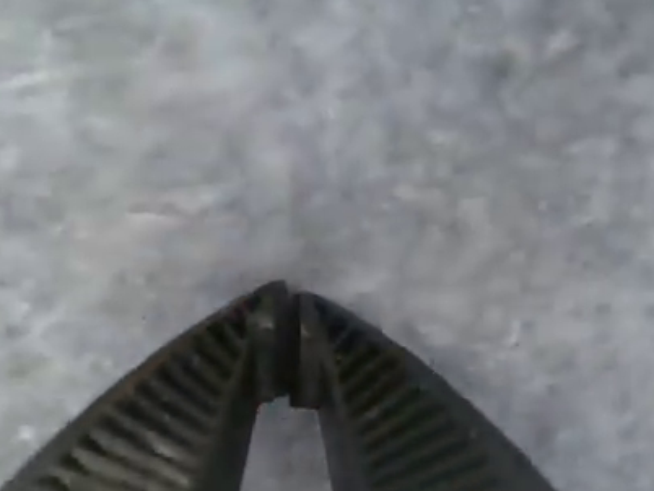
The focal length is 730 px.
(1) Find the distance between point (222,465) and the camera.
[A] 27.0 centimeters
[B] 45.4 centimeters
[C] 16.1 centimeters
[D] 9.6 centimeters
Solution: [D] 9.6 centimeters
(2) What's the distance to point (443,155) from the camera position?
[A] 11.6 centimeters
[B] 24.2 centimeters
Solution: [A] 11.6 centimeters
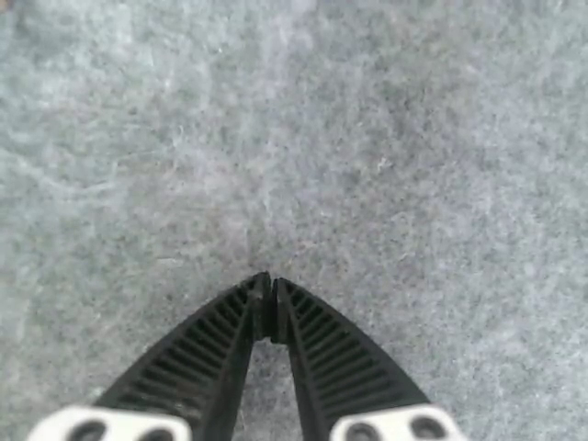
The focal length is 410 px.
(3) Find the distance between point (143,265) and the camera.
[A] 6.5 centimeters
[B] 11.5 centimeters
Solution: [B] 11.5 centimeters
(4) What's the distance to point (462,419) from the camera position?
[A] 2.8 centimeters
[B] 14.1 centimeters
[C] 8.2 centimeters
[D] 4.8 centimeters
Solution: [B] 14.1 centimeters
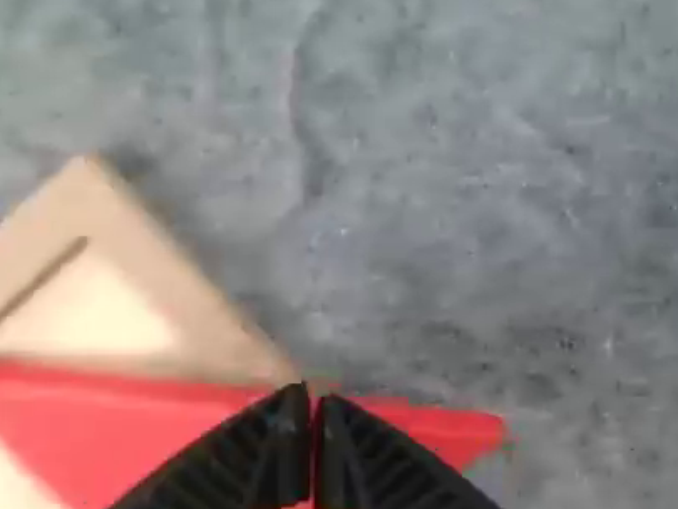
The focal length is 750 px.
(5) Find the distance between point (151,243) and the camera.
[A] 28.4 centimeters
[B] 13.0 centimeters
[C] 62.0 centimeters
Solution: [B] 13.0 centimeters
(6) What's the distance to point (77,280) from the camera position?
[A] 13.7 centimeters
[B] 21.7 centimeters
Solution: [A] 13.7 centimeters
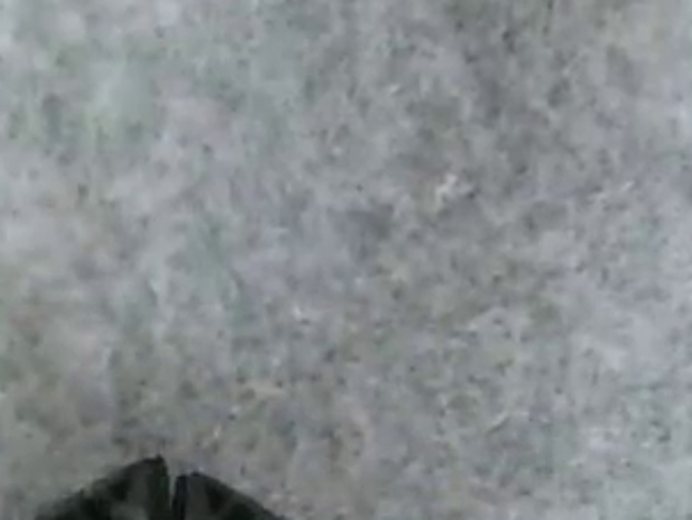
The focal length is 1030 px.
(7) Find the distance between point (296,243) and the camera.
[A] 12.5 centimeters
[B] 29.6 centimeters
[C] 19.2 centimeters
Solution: [A] 12.5 centimeters
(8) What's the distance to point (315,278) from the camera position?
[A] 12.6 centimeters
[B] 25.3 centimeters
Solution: [A] 12.6 centimeters
